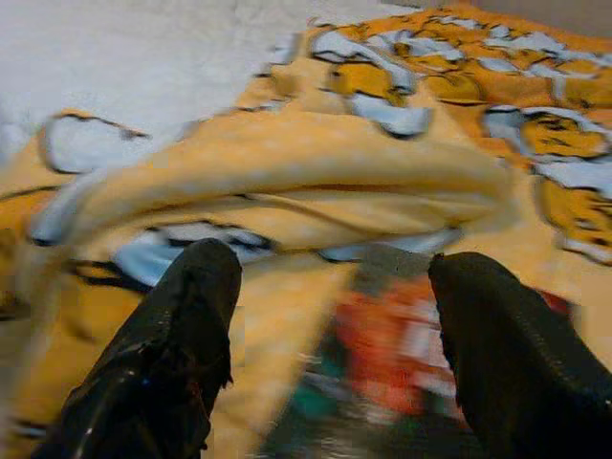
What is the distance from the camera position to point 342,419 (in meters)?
0.212

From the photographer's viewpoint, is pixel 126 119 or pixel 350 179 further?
pixel 126 119

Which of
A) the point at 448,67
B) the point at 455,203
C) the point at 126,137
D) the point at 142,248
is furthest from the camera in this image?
the point at 448,67

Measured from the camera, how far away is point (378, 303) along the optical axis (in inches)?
10.27

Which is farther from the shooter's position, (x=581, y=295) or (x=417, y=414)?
(x=581, y=295)

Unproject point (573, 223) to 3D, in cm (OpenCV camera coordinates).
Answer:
(24.2, -0.3, 34.4)

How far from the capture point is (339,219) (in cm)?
29.5

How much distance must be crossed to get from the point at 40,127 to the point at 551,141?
0.610 meters

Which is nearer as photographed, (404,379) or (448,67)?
(404,379)

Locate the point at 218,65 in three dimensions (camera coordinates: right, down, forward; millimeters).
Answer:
(-142, -270, 651)

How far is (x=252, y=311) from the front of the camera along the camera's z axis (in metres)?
0.264

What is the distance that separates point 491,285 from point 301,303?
0.657 feet

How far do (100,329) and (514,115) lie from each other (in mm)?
562

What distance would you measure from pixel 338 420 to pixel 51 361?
187 millimetres

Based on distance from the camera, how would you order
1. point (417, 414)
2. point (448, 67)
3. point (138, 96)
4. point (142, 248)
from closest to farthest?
point (417, 414)
point (142, 248)
point (138, 96)
point (448, 67)

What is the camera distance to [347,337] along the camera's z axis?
246 millimetres

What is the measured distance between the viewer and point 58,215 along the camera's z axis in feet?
0.957

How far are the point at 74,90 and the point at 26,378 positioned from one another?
42.3 centimetres

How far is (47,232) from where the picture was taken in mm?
291

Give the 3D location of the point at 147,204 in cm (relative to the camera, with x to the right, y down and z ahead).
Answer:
(-11.5, -1.6, 28.7)

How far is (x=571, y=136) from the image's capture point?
20.04 inches

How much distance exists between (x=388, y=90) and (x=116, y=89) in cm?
37.5

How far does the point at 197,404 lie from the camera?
2.70 inches
